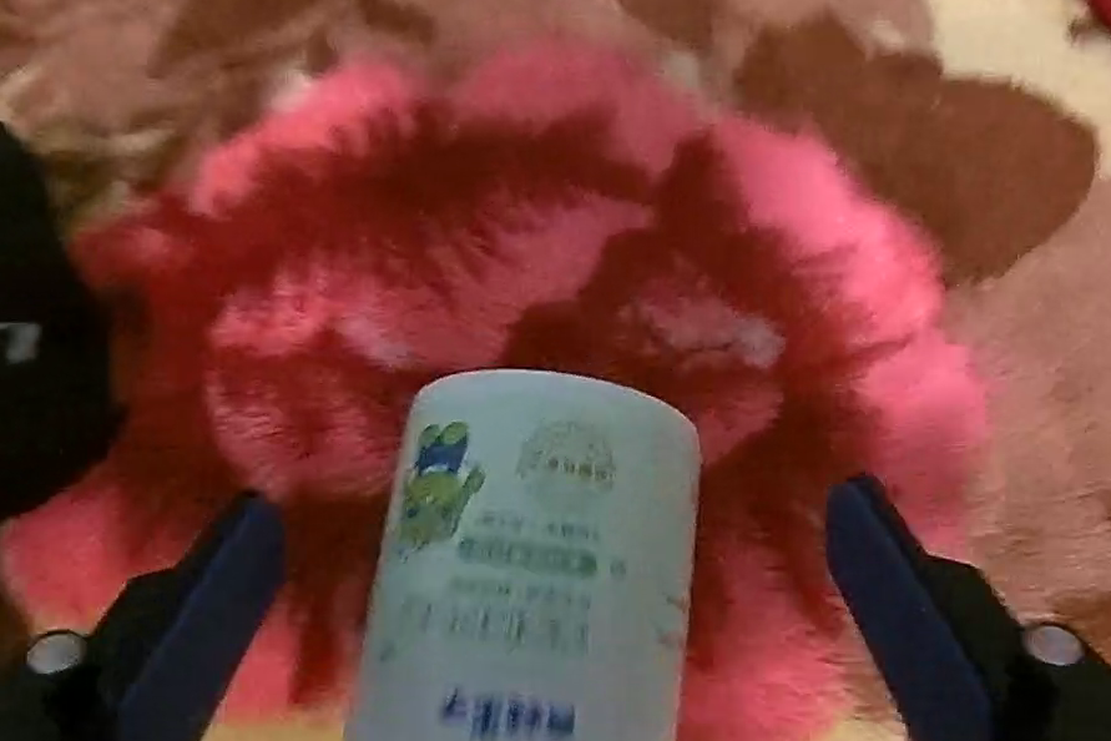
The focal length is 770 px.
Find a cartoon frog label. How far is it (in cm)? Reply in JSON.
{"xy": [443, 495], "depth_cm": 9.9}
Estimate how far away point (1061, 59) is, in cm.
21.2
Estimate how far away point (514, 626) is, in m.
0.088
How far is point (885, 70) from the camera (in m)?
0.201
